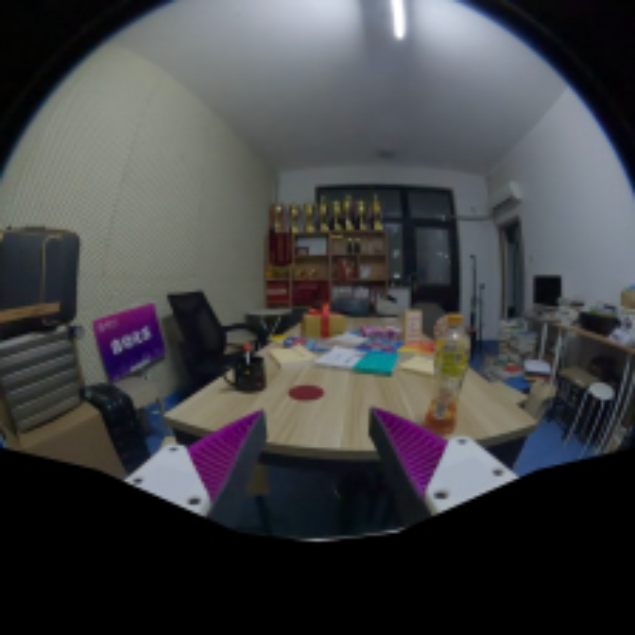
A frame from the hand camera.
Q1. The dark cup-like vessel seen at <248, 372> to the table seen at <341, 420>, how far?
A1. 27 cm

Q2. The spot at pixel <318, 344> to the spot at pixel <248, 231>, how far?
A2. 255 cm

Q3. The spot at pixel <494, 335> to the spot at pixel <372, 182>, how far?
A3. 346 cm

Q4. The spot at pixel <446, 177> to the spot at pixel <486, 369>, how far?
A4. 331 cm

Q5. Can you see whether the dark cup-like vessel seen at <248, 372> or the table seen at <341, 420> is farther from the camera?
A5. the dark cup-like vessel

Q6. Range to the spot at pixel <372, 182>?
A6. 363 cm

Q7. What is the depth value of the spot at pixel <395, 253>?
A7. 379 cm

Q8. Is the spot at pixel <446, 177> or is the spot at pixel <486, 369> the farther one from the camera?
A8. the spot at pixel <446, 177>

